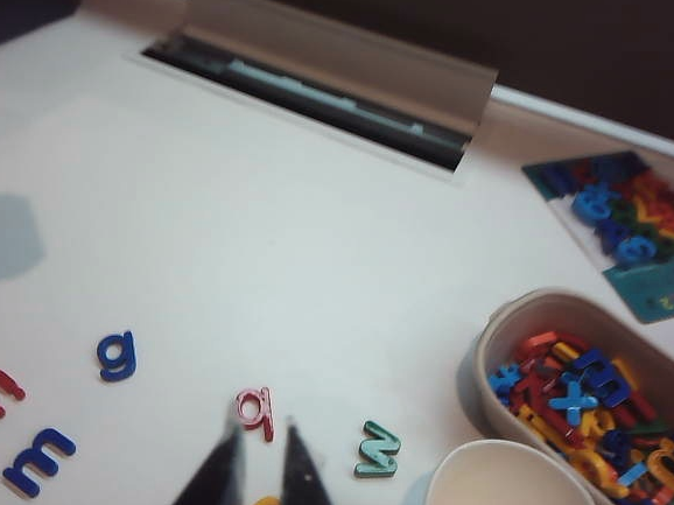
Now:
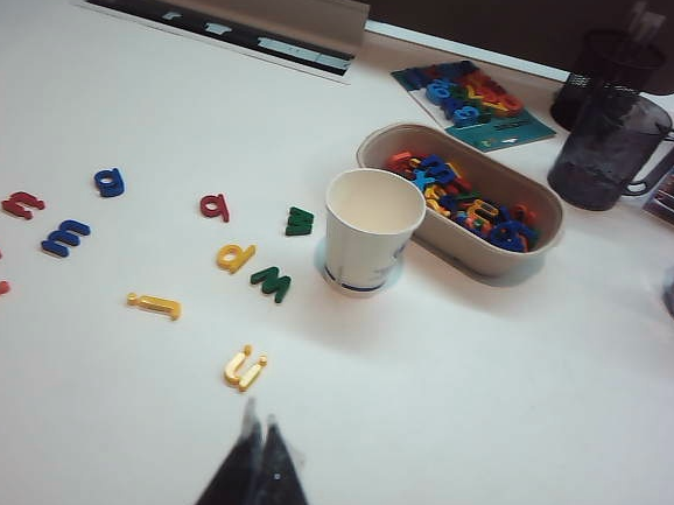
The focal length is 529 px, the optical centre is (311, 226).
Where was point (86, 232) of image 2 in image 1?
[70, 451]
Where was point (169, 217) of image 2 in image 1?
[189, 426]
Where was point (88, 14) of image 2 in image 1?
[140, 73]
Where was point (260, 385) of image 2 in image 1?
out of view
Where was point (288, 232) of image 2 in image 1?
[359, 473]
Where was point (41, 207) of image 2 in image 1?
[20, 396]
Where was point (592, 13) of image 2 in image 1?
out of view
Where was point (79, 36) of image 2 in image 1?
[125, 105]
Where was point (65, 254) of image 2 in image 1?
[34, 493]
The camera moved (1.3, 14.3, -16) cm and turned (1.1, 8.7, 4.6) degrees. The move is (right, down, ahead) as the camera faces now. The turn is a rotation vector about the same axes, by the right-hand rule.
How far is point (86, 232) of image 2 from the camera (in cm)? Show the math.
Match in image 1: (70, 451)
Lens distortion: small
Without the rotation = (70, 451) rotated by (-1.1, -8.7, -4.6) degrees = (-16, 507)
Parallax in y = 507 - 232 = 275 px
Pixels from centre = 507 - 226 = 281 px
Depth = (focal length * move down - pixels from centre * move ahead) / parallax = (529 * 14.3 - 281 * (-16)) / 275 = (7564.7 - (-4496)) / 275 = 12060.7 / 275 = 43.9 cm
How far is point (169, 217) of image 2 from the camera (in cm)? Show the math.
Match in image 1: (189, 426)
Lens distortion: small
Without the rotation = (189, 426) rotated by (-1.1, -8.7, -4.6) degrees = (118, 460)
Parallax in y = 460 - 217 = 243 px
Pixels from centre = 460 - 226 = 234 px
Depth = (focal length * move down - pixels from centre * move ahead) / parallax = (529 * 14.3 - 234 * (-16)) / 243 = (7564.7 - (-3744)) / 243 = 11308.7 / 243 = 46.5 cm
